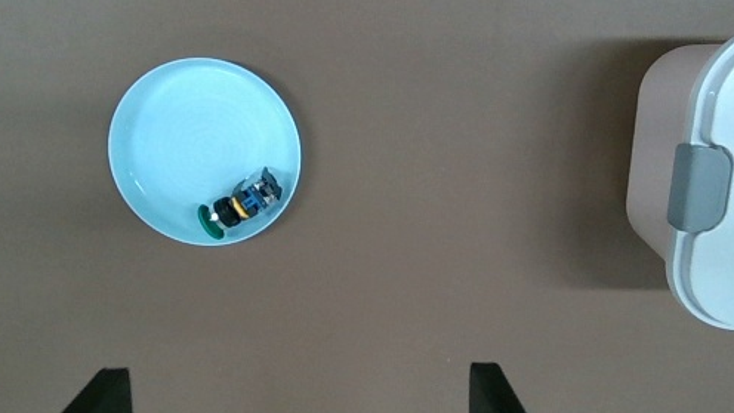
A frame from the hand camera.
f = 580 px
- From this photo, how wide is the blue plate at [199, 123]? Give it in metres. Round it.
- Probably around 0.18 m.
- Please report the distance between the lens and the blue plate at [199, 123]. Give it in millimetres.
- Close to 557 mm.
